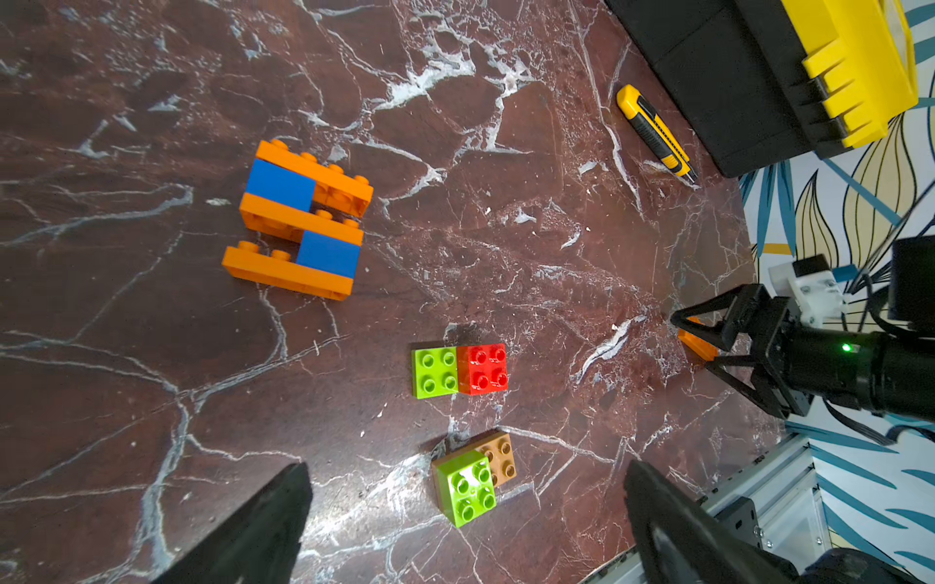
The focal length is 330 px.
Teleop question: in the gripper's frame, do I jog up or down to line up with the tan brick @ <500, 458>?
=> down
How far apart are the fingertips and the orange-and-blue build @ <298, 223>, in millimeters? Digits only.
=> 156
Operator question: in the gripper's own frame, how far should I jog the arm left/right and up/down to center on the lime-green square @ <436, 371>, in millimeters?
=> left by 21, down by 67
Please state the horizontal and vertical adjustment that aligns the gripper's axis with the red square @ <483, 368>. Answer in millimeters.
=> right by 13, down by 63
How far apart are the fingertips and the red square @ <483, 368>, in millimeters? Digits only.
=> 138
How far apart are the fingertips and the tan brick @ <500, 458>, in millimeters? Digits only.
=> 173
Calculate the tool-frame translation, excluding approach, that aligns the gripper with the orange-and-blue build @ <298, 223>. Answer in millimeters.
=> left by 94, up by 37
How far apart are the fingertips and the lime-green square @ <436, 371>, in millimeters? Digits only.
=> 142
